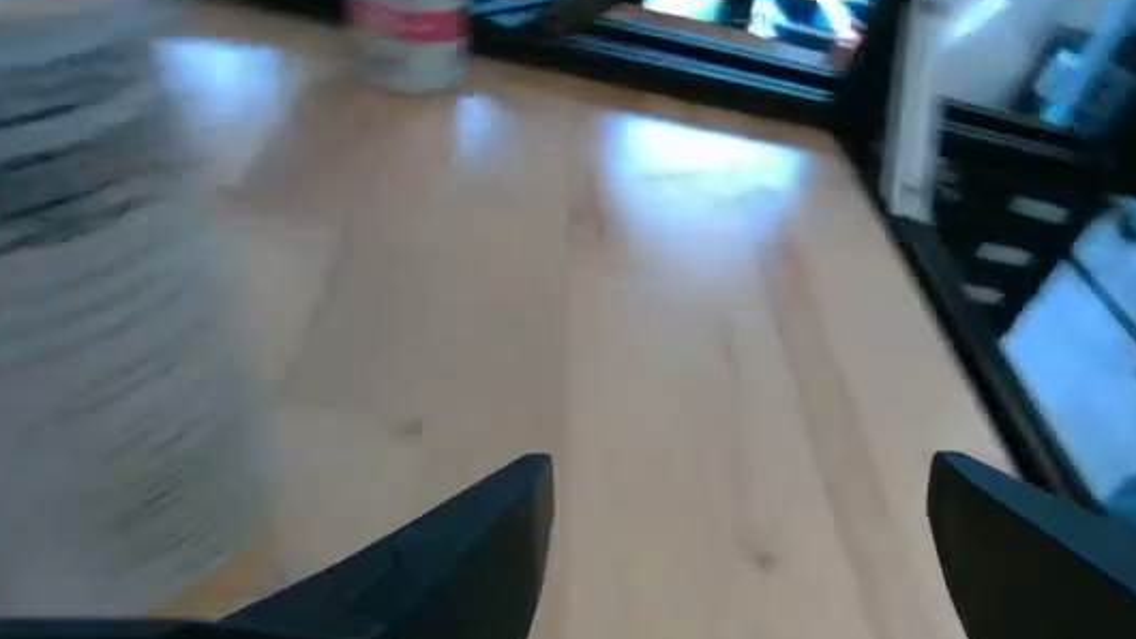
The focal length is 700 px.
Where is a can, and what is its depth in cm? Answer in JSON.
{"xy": [408, 13], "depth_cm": 35.8}
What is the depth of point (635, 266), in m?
0.322
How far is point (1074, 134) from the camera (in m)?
0.572
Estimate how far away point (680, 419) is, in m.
0.260
